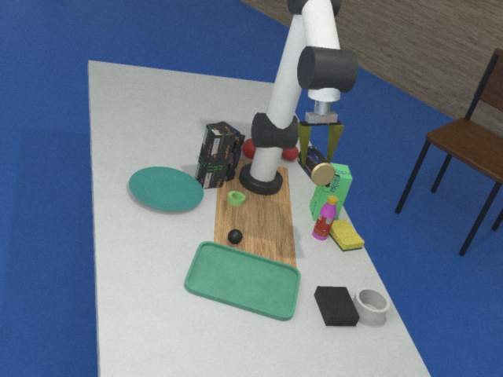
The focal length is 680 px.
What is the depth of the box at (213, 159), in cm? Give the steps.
True size: about 20.7 cm
Edges: (207, 188), (222, 124)
Size in pixels = sqrt((222 - 207)^2 + (188 - 124)^2) = 66 px
Distance from the camera = focal length * true size / size in pixels = 680 * 20.7 / 66 = 213.3 cm
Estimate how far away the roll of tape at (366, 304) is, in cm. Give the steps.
True size: about 8.7 cm
Edges: (354, 299), (385, 313)
Size in pixels = sqrt((385 - 354)^2 + (313 - 299)^2) = 34 px
Distance from the camera = focal length * true size / size in pixels = 680 * 8.7 / 34 = 174.0 cm
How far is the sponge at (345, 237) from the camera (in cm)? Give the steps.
True size: about 10.8 cm
Edges: (333, 222), (355, 249)
Size in pixels = sqrt((355 - 333)^2 + (249 - 222)^2) = 35 px
Distance from the camera = focal length * true size / size in pixels = 680 * 10.8 / 35 = 209.8 cm
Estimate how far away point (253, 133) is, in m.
2.094
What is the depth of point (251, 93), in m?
2.723
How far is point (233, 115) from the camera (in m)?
2.533
